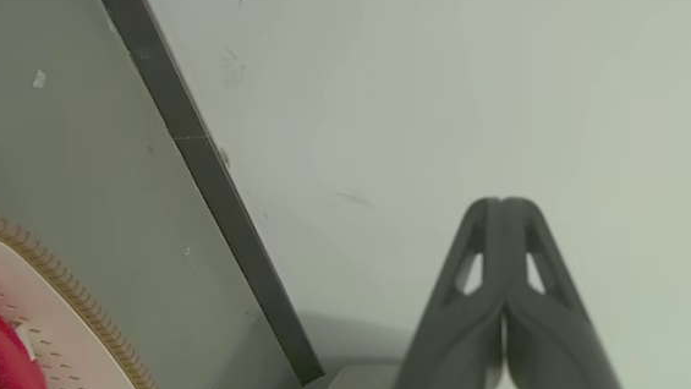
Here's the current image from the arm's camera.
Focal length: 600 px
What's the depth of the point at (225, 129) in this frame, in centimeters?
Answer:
About 74.7 cm
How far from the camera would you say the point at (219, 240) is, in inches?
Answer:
About 33.6 in
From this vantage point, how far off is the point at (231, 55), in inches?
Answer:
About 26.6 in
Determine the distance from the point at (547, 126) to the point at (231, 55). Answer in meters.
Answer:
About 0.340 m
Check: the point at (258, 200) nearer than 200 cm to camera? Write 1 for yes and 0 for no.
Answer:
1
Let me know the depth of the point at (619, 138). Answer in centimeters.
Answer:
About 58.2 cm
